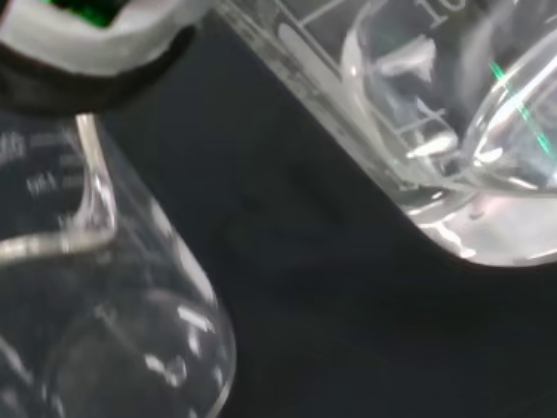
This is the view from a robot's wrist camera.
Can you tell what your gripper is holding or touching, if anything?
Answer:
I can't tell for sure, because the view is too close and blurry to show a clear grip.
Guess how far the spot at (359, 395) is from the lens.
Answer:
Depth: 0.245 m.
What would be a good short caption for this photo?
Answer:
Clear labware on a dark surface
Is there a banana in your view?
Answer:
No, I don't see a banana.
